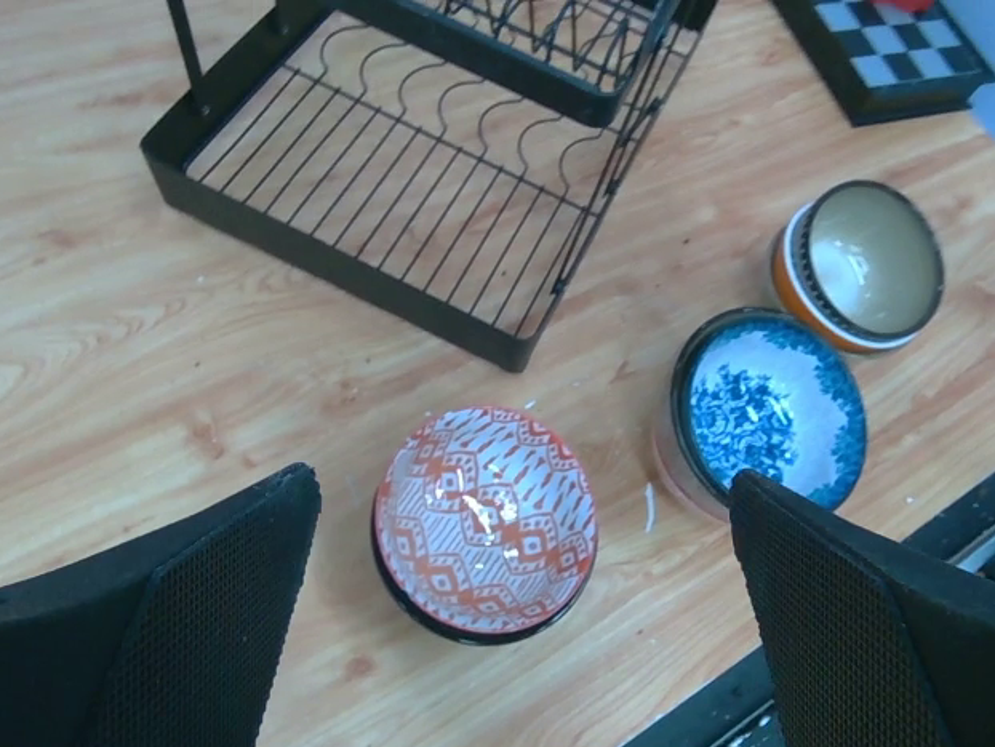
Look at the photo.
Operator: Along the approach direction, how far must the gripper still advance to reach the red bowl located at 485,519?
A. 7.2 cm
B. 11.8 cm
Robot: B
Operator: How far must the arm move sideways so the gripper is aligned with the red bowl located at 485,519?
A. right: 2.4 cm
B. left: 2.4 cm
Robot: B
